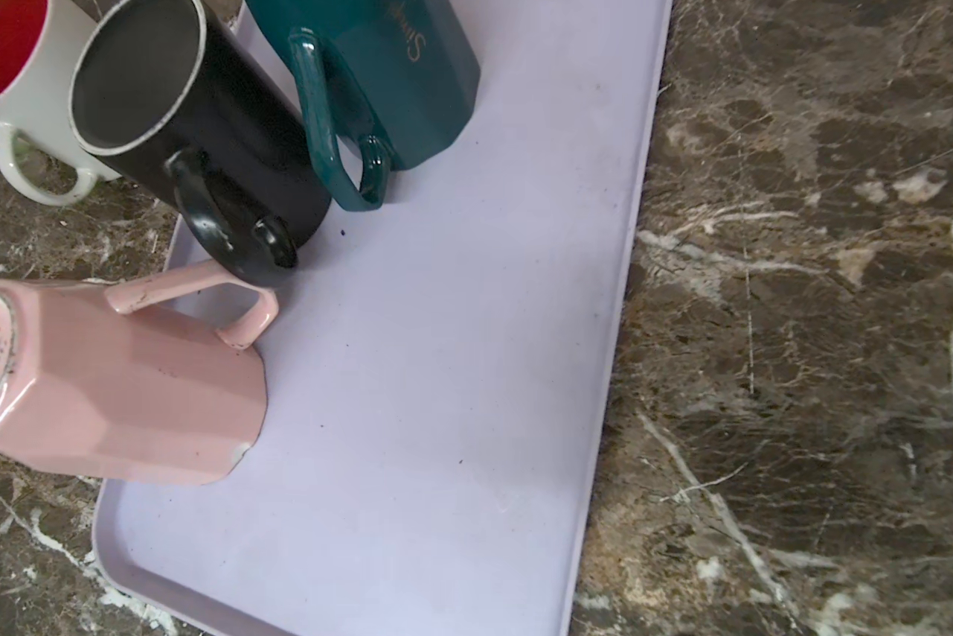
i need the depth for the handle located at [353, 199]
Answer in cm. ~23.9 cm.
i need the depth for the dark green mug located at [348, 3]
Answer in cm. ~19.1 cm.
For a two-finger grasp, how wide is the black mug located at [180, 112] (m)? ~0.071 m.
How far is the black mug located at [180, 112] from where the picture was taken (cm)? ~20.0 cm.
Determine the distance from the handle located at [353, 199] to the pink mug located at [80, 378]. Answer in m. ~0.133 m.
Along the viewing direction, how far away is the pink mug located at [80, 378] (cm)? ~18.8 cm.
